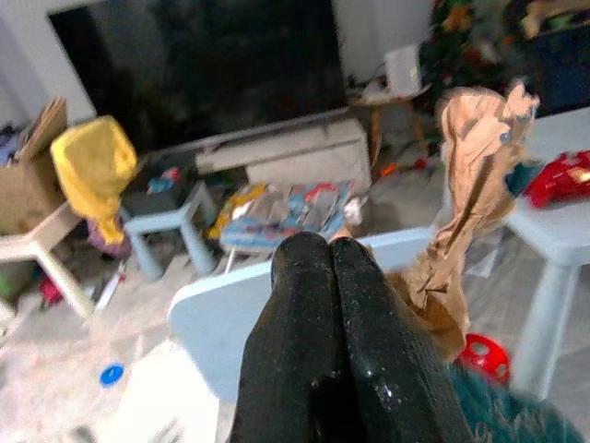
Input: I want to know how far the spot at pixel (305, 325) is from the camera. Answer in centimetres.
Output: 6 centimetres
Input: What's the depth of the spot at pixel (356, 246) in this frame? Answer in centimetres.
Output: 9 centimetres
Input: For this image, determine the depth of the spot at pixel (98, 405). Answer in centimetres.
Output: 106 centimetres
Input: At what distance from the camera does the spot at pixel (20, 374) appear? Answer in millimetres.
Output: 1208 millimetres
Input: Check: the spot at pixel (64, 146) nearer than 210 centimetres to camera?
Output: yes
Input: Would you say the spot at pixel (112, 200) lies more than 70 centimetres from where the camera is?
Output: yes
